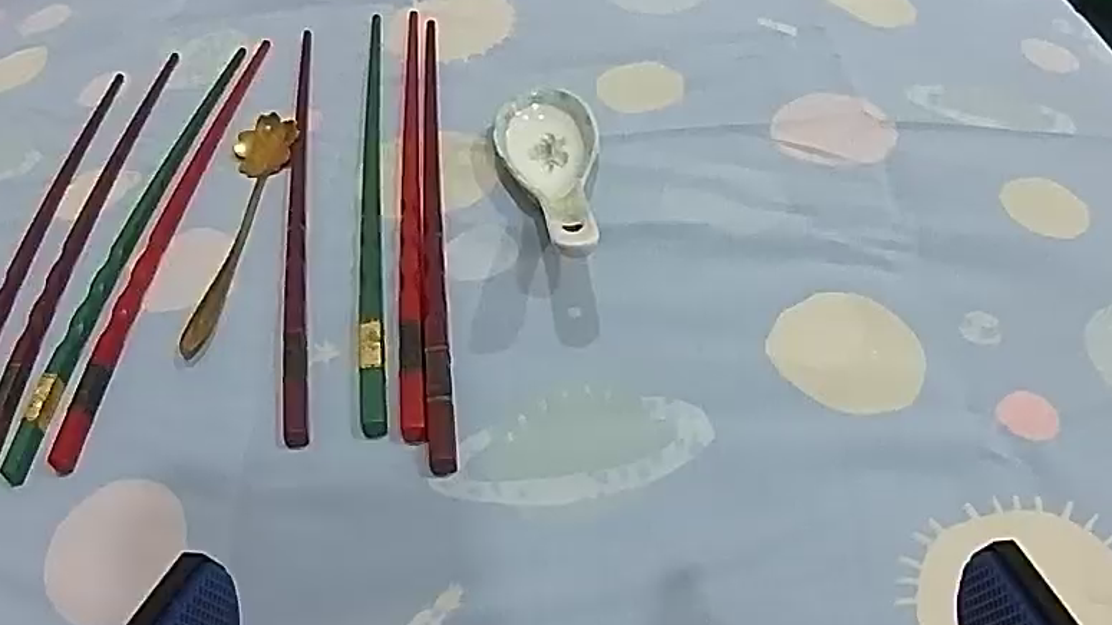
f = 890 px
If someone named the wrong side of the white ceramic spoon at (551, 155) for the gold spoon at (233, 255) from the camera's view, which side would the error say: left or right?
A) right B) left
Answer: A) right
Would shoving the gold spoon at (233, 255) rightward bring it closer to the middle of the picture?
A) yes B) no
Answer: A) yes
